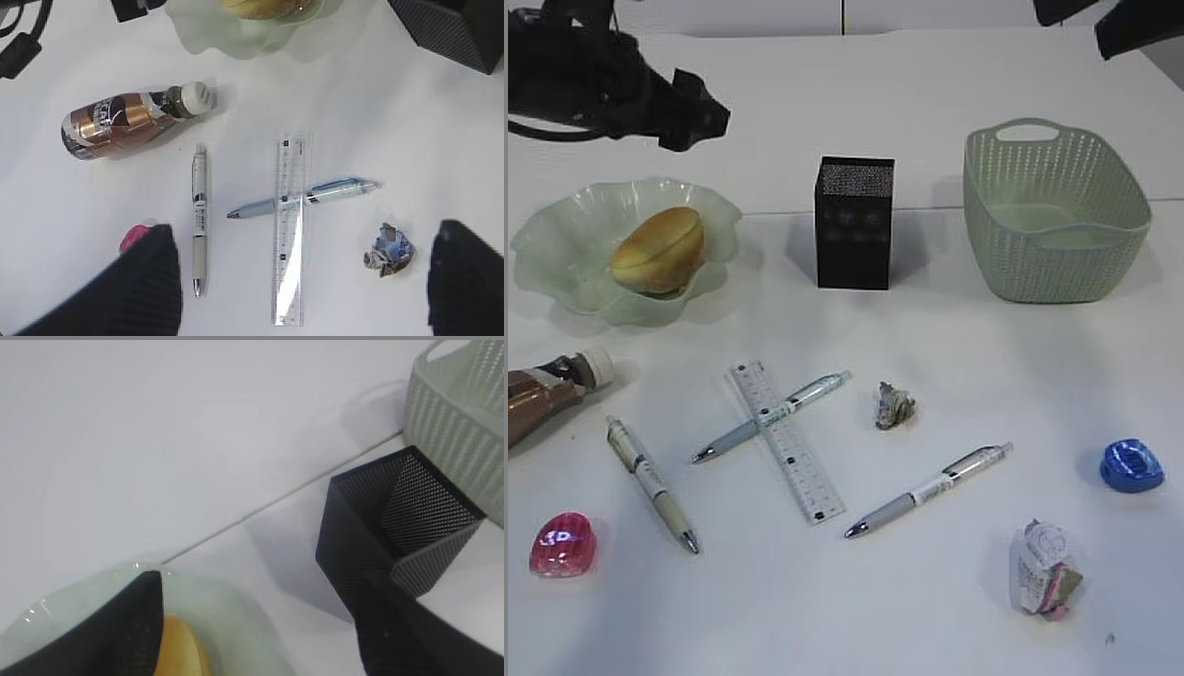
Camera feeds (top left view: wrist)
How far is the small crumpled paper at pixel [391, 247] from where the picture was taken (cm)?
Roughly 41.1 cm.
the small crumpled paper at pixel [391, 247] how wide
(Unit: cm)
Roughly 3.1 cm.
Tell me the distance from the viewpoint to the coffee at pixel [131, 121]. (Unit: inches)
Roughly 21.7 in.
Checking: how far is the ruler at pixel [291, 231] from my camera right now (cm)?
Roughly 46.5 cm.
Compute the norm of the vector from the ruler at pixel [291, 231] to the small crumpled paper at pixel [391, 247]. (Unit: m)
Roughly 0.097 m.
